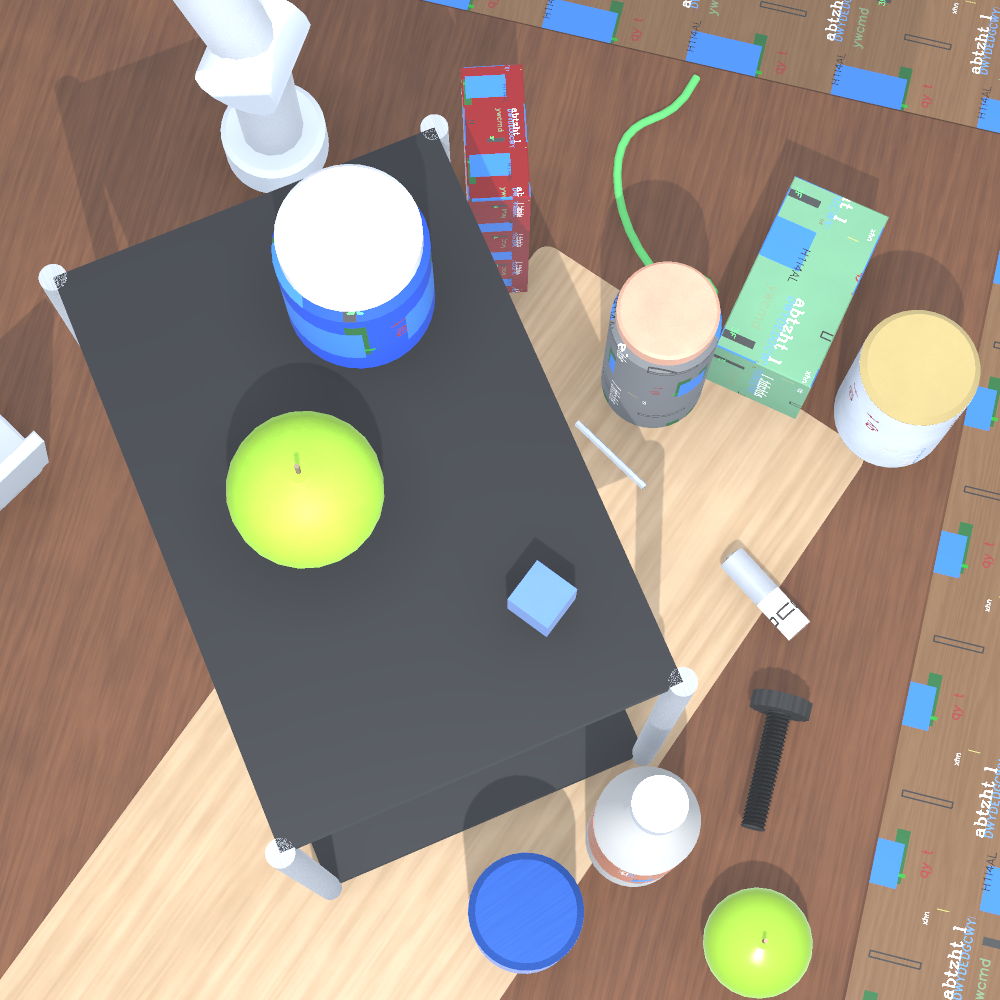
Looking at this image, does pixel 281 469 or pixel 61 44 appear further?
pixel 61 44

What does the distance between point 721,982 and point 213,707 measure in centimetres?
36.2

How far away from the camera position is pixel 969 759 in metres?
2.15

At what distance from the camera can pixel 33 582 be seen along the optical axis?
4.429 feet

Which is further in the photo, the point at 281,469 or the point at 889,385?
the point at 889,385

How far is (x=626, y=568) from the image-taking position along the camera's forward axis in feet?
3.42

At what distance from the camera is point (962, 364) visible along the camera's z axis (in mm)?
1269

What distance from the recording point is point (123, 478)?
1.37m

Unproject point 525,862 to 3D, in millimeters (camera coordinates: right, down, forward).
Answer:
(15, 207, 1186)

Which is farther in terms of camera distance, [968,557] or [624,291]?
[968,557]

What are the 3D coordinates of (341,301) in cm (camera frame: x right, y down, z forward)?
(-7.4, -9.3, 97.1)

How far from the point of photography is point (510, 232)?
128.6 centimetres

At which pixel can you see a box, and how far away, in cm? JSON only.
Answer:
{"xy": [498, 165], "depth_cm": 123.6}

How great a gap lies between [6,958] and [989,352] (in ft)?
4.42

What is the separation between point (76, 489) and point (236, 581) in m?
0.36

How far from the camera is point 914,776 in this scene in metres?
2.14

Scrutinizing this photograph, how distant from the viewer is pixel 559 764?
1309mm

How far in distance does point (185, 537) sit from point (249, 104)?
1.161 ft
